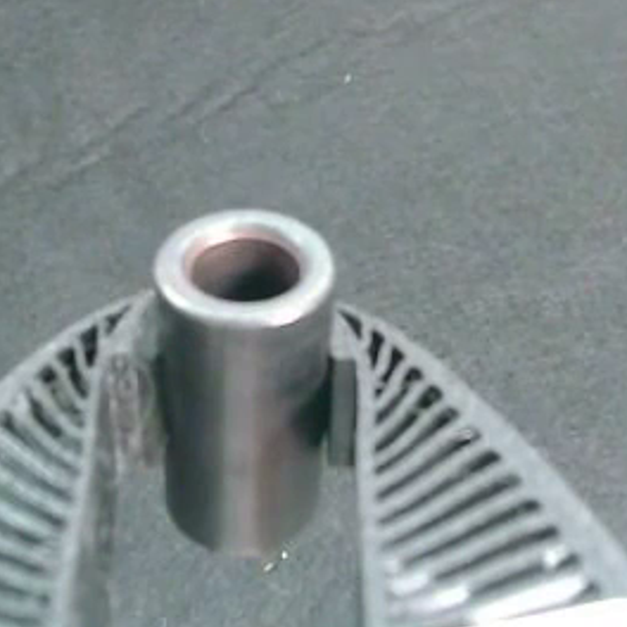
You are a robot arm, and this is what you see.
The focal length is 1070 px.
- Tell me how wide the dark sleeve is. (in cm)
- Around 1.9 cm.
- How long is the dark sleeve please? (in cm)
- Around 4.3 cm.
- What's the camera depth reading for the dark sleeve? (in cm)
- Around 11.6 cm.
